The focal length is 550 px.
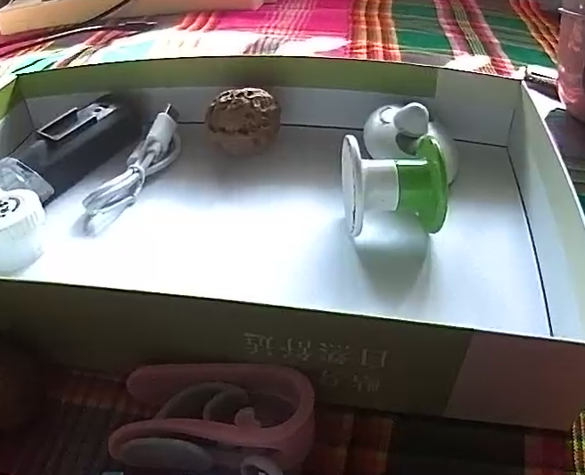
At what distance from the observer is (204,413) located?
0.123m

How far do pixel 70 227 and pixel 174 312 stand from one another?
0.098 m

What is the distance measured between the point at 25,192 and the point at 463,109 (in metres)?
0.179

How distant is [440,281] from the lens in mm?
171

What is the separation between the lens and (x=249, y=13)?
40.0cm

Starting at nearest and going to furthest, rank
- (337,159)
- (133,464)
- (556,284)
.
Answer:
(133,464)
(556,284)
(337,159)

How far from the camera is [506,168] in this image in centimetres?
22.0

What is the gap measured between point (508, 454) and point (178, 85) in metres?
0.200

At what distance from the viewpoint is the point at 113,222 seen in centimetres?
19.9

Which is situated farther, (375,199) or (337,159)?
(337,159)

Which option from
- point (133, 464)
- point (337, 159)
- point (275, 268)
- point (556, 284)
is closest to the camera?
point (133, 464)

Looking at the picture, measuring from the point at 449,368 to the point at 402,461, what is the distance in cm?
2.7

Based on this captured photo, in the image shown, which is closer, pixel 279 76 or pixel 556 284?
pixel 556 284

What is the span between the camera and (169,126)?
22.4 cm

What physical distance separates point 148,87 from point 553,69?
257 mm

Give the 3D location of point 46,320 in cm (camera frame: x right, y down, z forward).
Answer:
(-6.4, 2.0, 13.2)

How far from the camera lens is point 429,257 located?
17.9cm

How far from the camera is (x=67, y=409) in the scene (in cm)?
13.7

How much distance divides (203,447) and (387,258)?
9.2 centimetres

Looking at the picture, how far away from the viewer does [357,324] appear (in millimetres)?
115

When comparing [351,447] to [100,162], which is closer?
[351,447]

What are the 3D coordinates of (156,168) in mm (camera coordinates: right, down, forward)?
(-55, -29, 219)

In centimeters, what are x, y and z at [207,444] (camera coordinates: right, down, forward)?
(-1.9, 4.6, 11.5)
